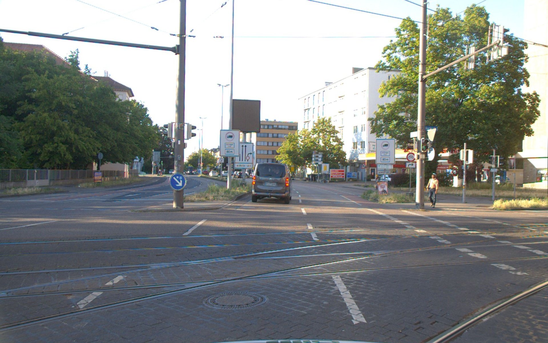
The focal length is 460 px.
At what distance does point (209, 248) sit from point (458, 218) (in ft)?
38.3

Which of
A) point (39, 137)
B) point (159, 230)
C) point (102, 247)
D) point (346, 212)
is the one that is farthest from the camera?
point (39, 137)

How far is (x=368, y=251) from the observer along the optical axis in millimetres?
9626

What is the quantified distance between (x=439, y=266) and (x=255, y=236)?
4.77 meters

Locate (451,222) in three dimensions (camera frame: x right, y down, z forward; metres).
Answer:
(5.89, 1.75, 15.68)

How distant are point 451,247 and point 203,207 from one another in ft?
38.1

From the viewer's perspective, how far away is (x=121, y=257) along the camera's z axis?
8.31 metres

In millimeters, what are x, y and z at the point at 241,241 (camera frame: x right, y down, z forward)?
(-843, 1584, 10583)

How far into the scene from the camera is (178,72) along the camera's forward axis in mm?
17692

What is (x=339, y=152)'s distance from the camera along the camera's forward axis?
78.7 meters

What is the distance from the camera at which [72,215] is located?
15.8 meters

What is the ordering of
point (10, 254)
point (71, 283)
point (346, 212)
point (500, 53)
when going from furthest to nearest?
point (346, 212) > point (500, 53) > point (10, 254) > point (71, 283)

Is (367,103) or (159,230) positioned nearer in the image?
(159,230)

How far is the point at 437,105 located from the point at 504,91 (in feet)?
19.4

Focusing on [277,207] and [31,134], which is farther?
[31,134]

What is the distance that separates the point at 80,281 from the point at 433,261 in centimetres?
593

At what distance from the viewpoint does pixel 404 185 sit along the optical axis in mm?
48972

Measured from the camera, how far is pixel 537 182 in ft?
179

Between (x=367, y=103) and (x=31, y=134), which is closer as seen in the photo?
(x=31, y=134)

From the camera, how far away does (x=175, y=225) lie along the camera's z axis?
513 inches

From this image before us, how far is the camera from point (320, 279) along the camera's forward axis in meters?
6.87

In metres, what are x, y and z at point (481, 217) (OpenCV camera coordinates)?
(8.07, 1.84, 18.34)

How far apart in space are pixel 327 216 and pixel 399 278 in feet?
32.6
